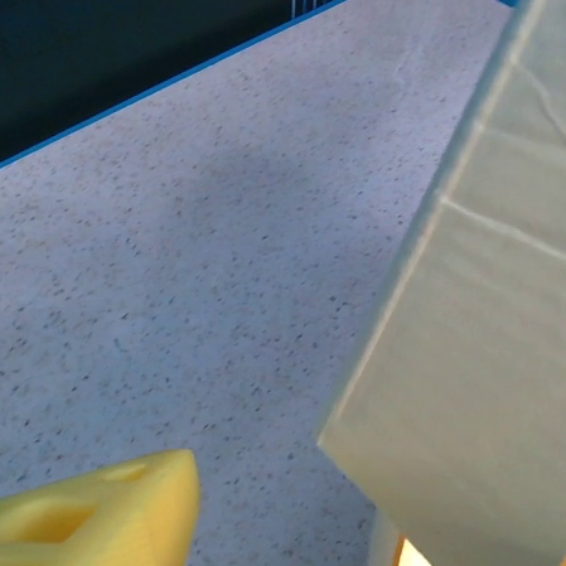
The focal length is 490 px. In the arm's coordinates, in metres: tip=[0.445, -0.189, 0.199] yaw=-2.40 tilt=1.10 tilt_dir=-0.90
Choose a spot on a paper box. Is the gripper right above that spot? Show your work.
Paper box: pixel (562, 290)
Spot straight below the gripper: (344, 477)
Offset right in the picture ≈ 0.018 m
Offset up in the picture ≈ 0.006 m
Picture right, in the arm's axes = (cos(yaw), sin(yaw)) = (cos(-2.40), sin(-2.40)) = (-0.737, -0.675)
Picture up, in the arm's axes = (-sin(yaw), cos(yaw)) = (0.675, -0.737)
Move = offset right × picture right + offset up × picture up = 0.018 × (-0.737, -0.675) + 0.006 × (0.675, -0.737) = (-0.009, -0.017) m
Target = tip + move = (0.445, -0.189) + (-0.009, -0.017) = (0.436, -0.206) m
Distance to move = √((-0.009)² + (-0.017)²) = 0.019 m
Lined up (within 0.02 m)? 0.019 < 0.02, so yes
